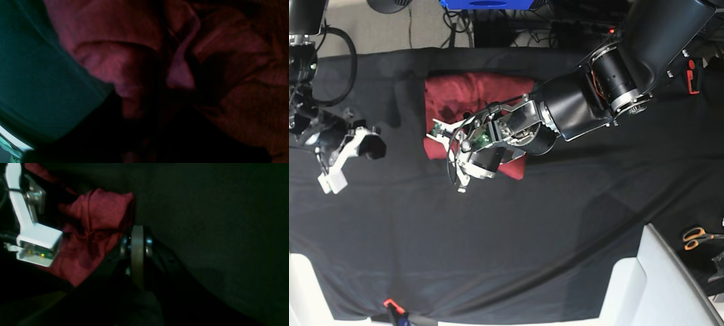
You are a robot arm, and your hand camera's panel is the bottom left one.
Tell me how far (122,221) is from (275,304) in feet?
0.66

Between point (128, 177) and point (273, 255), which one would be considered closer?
point (273, 255)

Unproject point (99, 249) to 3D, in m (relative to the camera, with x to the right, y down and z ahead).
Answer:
(-0.069, 0.007, 0.224)

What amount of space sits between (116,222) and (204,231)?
0.371 feet

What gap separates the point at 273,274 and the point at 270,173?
0.10 metres

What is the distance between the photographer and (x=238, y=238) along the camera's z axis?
170 millimetres

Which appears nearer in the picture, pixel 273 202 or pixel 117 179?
pixel 273 202

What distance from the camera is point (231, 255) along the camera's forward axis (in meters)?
0.17

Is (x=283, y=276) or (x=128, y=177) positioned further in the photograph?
(x=128, y=177)

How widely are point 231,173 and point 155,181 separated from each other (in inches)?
3.54

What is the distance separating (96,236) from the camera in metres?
0.22

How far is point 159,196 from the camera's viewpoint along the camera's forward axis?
205 mm

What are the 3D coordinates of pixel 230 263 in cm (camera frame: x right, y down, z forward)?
(10.0, 2.3, 17.4)

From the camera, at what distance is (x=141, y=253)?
0.297ft

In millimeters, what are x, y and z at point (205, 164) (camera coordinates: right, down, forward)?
(72, -95, 180)

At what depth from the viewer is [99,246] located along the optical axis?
223mm

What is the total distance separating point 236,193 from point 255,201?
21mm

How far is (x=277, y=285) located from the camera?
15.7 cm

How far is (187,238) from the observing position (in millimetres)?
192

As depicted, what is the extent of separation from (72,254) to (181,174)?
0.627 ft

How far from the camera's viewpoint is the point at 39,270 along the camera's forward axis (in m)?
0.31
